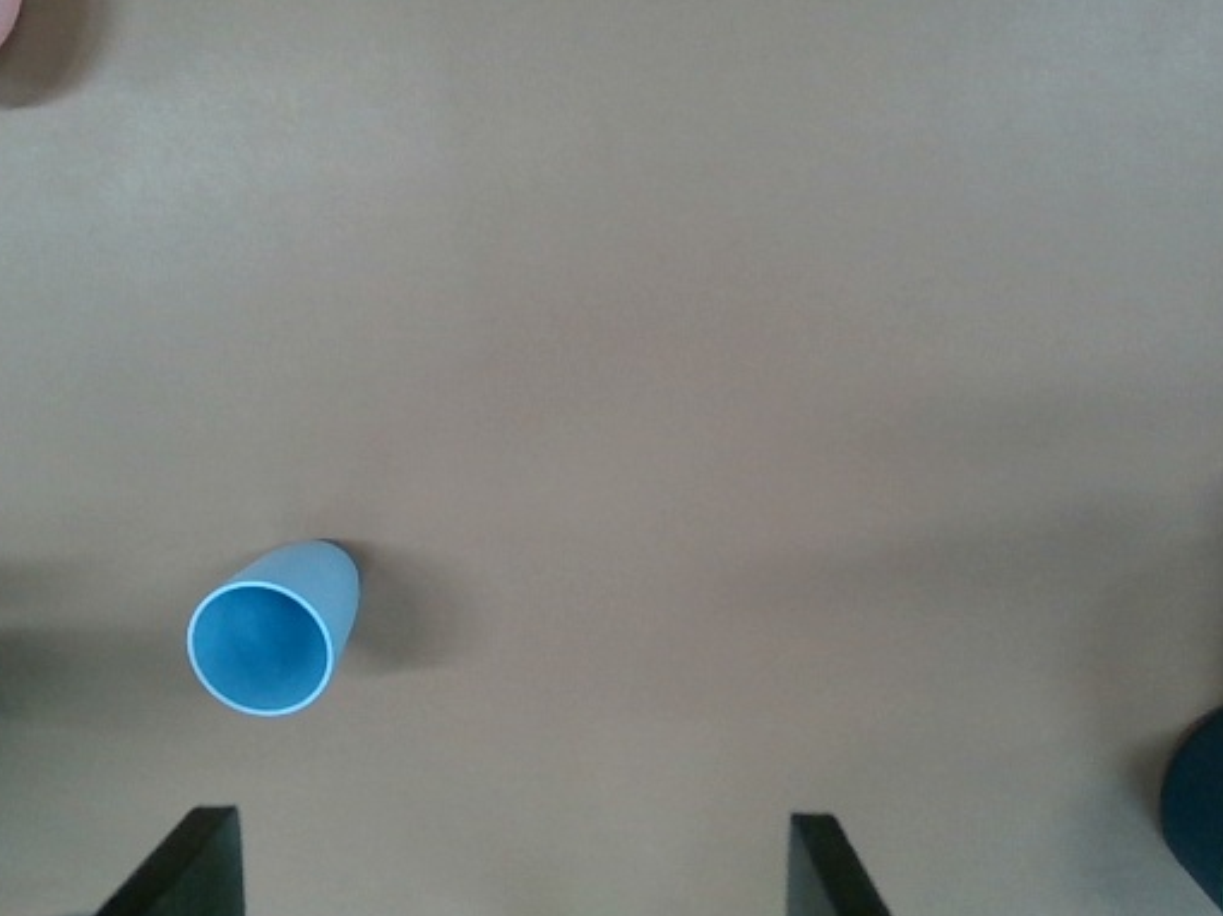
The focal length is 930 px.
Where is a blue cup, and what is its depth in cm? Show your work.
Location: (272, 631)
Edge pixels: (207, 686), (357, 577)
Span in the image = sqrt((357 - 207)**2 + (686 - 577)**2) = 185 px
True span ~ 10.3 cm
Depth = focal length * true span / span in the image = 930 * 10.3 / 185 = 51.8 cm
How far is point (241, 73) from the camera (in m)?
0.51
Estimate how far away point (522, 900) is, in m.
0.66
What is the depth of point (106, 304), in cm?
54.5
